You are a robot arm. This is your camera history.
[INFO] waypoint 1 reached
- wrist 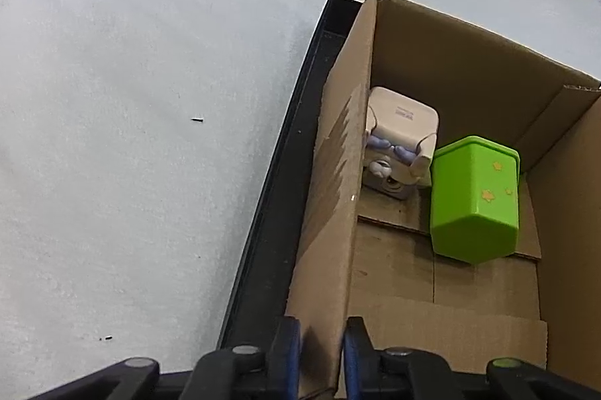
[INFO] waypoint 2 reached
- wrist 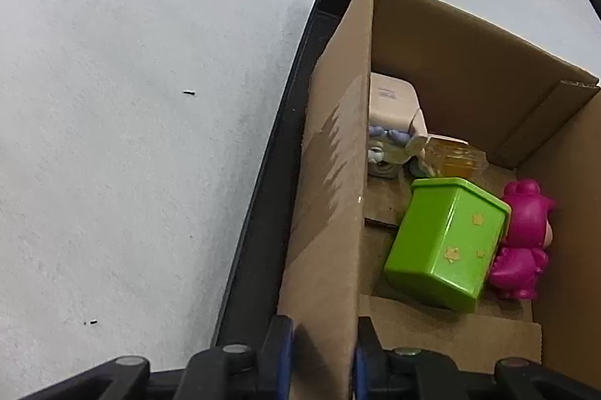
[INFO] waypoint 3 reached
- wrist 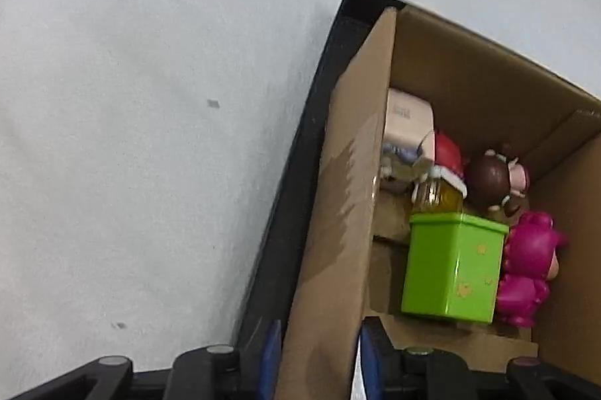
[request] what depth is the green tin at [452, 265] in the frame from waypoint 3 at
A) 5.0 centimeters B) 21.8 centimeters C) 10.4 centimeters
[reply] B
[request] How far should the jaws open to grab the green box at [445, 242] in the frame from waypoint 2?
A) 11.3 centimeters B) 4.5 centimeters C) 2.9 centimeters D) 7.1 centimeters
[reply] B
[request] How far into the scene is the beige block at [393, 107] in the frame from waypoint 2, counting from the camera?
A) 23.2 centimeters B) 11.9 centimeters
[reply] A
